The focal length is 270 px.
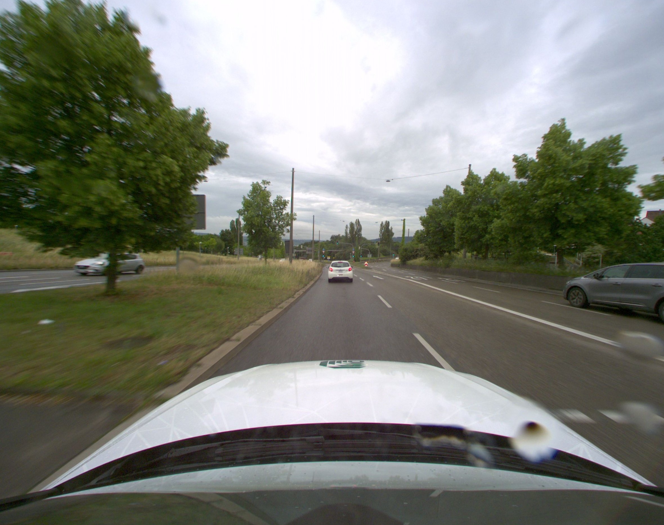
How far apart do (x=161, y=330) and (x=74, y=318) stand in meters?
2.37

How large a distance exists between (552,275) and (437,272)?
19.4m

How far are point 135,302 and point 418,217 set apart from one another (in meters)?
34.5

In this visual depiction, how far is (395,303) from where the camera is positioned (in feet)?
30.8

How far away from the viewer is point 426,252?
43.3m

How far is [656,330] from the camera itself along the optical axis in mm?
6157

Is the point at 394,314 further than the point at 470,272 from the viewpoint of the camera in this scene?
No

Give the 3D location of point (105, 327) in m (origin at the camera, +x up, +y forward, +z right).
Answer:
(-1.19, 5.25, -4.24)

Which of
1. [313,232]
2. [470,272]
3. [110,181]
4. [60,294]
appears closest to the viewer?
[110,181]

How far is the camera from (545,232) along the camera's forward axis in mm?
15697

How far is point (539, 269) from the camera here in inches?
657

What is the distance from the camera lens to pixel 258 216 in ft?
79.2

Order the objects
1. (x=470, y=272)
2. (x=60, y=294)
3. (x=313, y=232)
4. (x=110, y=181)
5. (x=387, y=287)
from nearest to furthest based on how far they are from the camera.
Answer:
(x=110, y=181) → (x=60, y=294) → (x=387, y=287) → (x=470, y=272) → (x=313, y=232)

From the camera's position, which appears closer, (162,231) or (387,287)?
(162,231)

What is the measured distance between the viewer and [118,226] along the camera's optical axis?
7.00 meters

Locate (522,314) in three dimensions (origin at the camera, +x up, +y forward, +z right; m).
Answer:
(-1.43, 7.55, 5.33)

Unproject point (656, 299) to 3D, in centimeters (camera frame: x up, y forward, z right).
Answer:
(-97, 711, 867)

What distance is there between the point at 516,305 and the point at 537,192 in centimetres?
928

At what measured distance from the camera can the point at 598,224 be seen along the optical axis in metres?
15.0

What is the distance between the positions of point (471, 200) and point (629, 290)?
1860 cm

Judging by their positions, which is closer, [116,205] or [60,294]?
[116,205]

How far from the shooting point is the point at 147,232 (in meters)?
8.01

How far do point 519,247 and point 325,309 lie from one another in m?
17.4
